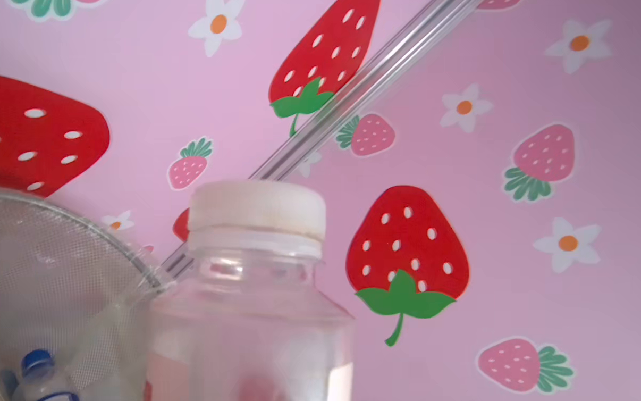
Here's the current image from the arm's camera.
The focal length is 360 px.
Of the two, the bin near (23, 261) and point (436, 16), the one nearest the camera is the bin near (23, 261).
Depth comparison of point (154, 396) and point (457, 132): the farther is point (457, 132).
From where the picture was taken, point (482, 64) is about 23.1 inches away.
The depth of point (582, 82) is 21.6 inches.
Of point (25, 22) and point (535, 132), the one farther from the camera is point (535, 132).
